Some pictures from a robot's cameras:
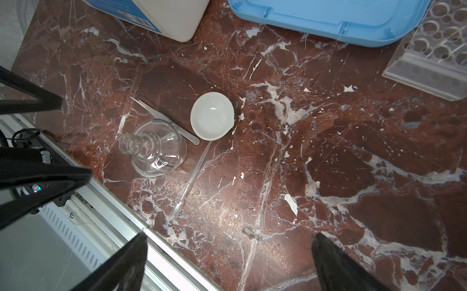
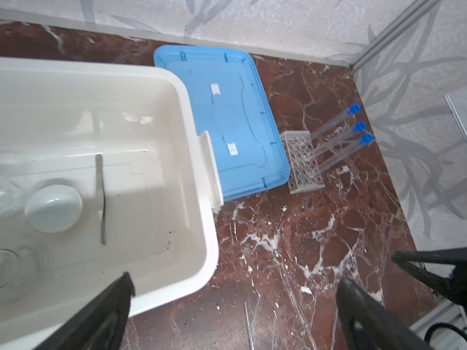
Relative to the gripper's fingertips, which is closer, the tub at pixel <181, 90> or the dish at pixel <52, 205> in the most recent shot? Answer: The tub.
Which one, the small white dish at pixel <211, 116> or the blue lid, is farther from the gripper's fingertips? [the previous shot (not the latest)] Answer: The blue lid.
